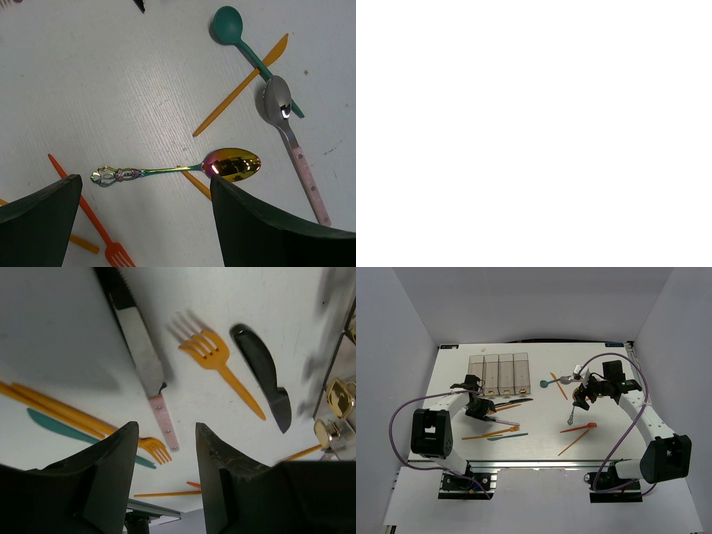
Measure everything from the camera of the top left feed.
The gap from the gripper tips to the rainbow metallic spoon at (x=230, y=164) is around 17 centimetres.
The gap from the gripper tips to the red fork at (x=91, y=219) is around 18 centimetres.
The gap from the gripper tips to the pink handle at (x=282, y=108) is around 24 centimetres.
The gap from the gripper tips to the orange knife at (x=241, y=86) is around 23 centimetres.
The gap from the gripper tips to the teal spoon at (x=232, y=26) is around 26 centimetres.
